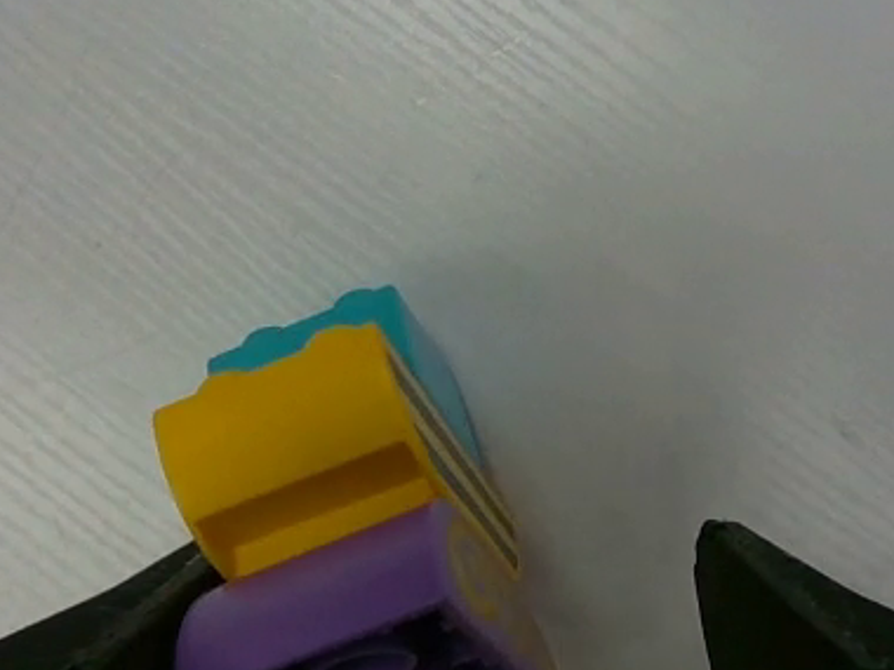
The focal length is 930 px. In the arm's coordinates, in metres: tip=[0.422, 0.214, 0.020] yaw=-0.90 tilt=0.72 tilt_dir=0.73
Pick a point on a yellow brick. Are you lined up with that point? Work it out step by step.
Yellow brick: pixel (297, 450)
Going straight down, the gripper lands at: (476, 539)
Gap right in the picture: about -0.019 m
Gap up in the picture: about 0.021 m
Picture right, in the arm's axes = (cos(yaw), sin(yaw)) = (cos(-0.90), sin(-0.90)) = (0.622, -0.783)
Picture up, in the arm's axes = (-sin(yaw), cos(yaw)) = (0.783, 0.622)
Move = gap right * picture right + gap up * picture up = -0.019 * (0.622, -0.783) + 0.021 * (0.783, 0.622) = (0.005, 0.028) m
New position = tip + move = (0.422, 0.214) + (0.005, 0.028) = (0.427, 0.242) m
Length of the move = sqrt(0.005^2 + 0.028^2) = 0.028 m
Lined up (within 0.02 m)? 0.028 >= 0.02, so no
